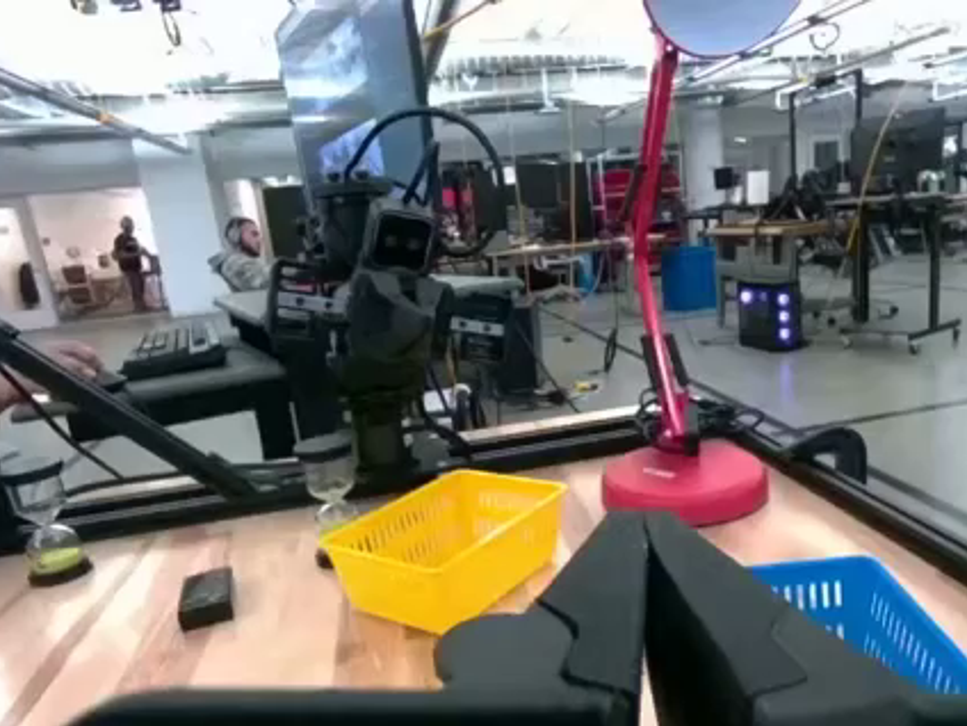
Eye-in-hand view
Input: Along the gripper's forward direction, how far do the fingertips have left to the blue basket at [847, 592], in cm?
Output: About 25.3 cm, forward only.
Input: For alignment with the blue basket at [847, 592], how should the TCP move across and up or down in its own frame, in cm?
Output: The gripper should go 14.1 cm to the right and 17.8 cm down.
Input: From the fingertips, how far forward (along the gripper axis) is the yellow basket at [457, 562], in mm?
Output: 304 mm forward.
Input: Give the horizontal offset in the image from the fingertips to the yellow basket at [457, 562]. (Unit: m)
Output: 0.082 m to the left, approximately.
